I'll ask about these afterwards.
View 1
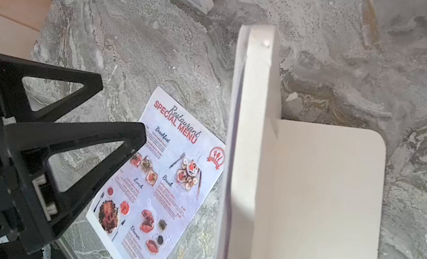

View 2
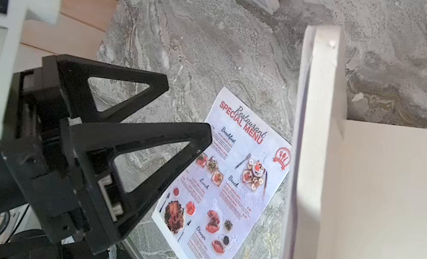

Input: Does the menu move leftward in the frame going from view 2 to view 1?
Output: yes
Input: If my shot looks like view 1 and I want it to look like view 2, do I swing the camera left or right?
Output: left
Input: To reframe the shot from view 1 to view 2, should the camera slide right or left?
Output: left
